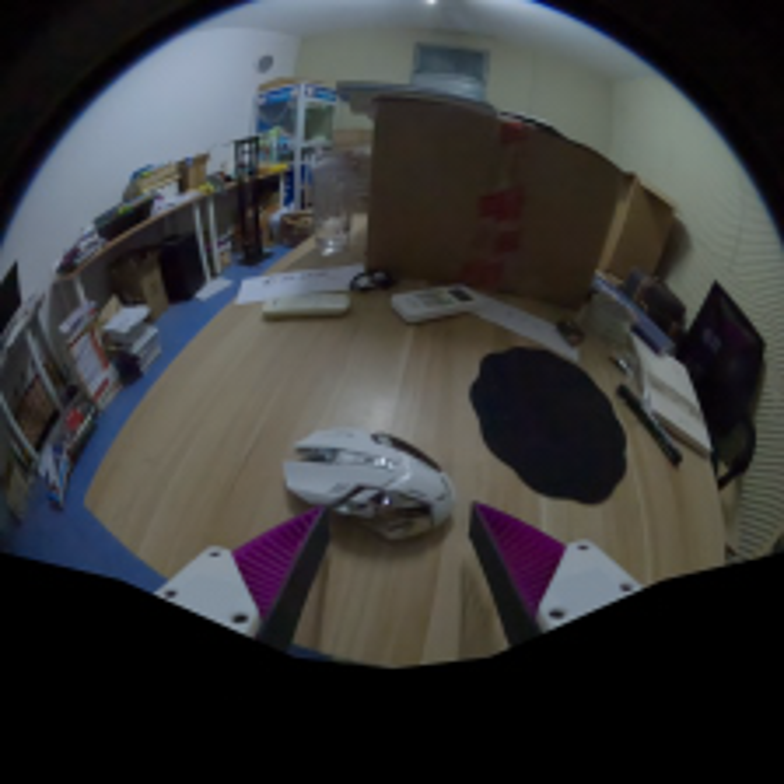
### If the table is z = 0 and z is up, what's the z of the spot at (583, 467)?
Measured up from the table, the spot at (583, 467) is at 0.000 m.

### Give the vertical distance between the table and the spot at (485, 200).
Relative to the table, the height of the spot at (485, 200) is 0.158 m.

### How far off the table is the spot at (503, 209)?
The spot at (503, 209) is 0.149 m above the table.

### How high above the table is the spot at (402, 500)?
The spot at (402, 500) is 0.034 m above the table.

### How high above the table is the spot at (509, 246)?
The spot at (509, 246) is 0.089 m above the table.

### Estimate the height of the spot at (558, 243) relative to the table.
Measured up from the table, the spot at (558, 243) is at 0.119 m.

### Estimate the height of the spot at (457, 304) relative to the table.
Measured up from the table, the spot at (457, 304) is at 0.015 m.

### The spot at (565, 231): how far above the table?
Measured up from the table, the spot at (565, 231) is at 0.144 m.

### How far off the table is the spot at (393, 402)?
Measured up from the table, the spot at (393, 402) is at 0.000 m.

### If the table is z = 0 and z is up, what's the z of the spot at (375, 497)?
Measured up from the table, the spot at (375, 497) is at 0.036 m.

